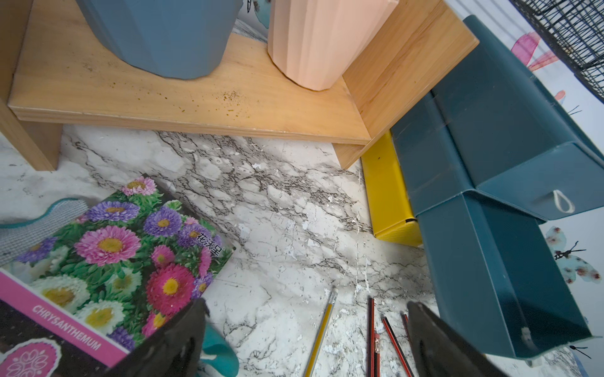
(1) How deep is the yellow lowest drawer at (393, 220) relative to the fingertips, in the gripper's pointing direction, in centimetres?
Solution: 18.3cm
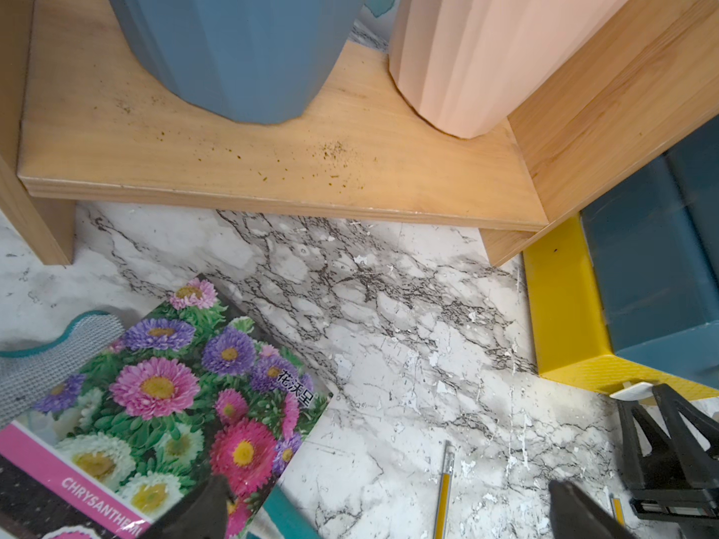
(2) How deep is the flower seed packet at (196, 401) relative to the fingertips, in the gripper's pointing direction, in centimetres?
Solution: 7.8cm
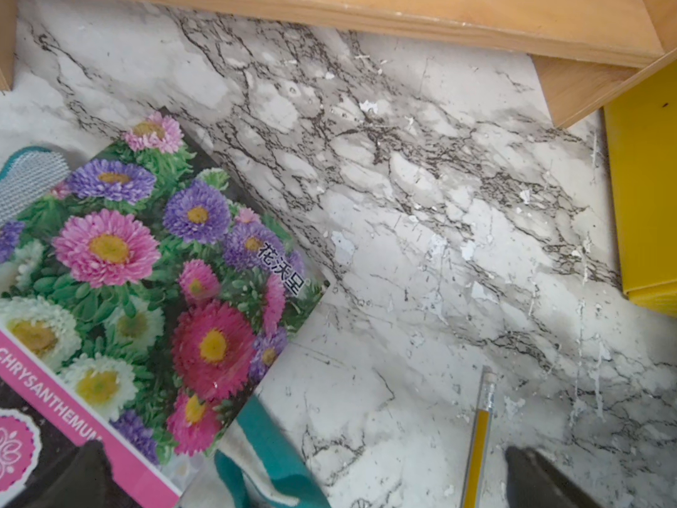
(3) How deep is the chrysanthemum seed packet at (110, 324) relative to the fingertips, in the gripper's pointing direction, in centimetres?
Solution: 6.3cm
